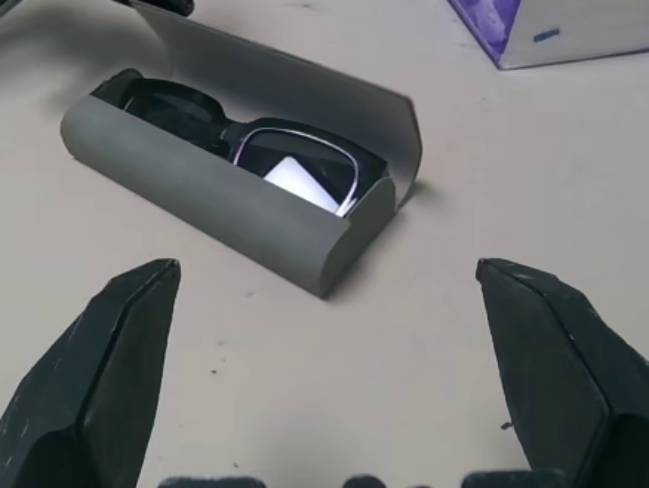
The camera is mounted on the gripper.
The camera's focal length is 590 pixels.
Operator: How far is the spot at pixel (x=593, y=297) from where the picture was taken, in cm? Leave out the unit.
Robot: 22.7
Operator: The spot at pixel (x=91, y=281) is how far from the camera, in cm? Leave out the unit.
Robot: 22.2
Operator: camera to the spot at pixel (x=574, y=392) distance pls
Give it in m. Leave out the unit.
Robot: 0.090
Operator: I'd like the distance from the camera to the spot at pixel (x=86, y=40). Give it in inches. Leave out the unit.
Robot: 13.6
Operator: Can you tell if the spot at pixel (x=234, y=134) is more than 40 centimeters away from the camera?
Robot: No
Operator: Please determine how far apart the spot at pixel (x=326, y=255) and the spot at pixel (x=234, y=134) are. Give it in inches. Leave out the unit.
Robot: 3.1
